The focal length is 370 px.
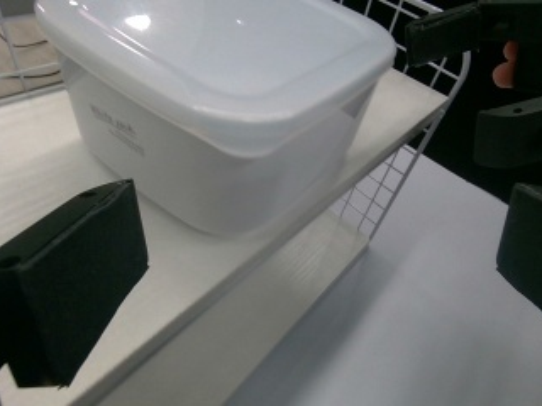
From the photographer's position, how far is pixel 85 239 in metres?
0.07

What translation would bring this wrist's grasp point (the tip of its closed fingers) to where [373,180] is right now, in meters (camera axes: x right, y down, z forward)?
(0.127, -0.034, 0.400)

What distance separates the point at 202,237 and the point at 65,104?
0.12 m

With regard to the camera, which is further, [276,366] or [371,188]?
[371,188]

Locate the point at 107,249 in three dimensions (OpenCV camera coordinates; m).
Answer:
(-0.030, 0.009, 0.071)

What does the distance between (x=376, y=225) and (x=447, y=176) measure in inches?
8.52

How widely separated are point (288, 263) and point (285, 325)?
6.8 cm

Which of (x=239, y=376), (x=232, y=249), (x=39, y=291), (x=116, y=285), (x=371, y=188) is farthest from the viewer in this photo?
(x=371, y=188)

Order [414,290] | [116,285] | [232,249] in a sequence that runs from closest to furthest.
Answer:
[116,285] < [232,249] < [414,290]

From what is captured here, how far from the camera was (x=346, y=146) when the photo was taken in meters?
0.20

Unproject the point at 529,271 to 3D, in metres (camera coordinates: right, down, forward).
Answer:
(0.057, 0.015, 0.077)

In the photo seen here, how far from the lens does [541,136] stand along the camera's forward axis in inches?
4.76

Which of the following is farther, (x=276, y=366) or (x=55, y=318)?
(x=276, y=366)

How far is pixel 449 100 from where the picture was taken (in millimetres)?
283

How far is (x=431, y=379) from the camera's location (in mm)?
330

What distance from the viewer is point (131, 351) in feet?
0.40

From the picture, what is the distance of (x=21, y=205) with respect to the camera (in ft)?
0.52

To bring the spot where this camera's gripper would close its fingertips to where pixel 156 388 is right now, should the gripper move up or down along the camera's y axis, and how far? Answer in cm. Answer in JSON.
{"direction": "down", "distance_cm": 13.8}

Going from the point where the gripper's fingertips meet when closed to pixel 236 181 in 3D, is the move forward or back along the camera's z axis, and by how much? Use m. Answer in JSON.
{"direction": "forward", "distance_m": 0.031}

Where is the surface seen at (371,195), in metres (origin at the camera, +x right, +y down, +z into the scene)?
(0.136, -0.010, 0.488)

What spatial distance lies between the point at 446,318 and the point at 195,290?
0.33 metres

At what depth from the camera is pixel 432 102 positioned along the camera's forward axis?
269 mm

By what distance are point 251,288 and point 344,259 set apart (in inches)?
4.22

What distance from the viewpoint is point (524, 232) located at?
77mm

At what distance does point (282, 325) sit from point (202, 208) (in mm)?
213

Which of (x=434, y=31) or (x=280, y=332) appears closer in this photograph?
(x=434, y=31)

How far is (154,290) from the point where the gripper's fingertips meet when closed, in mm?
72
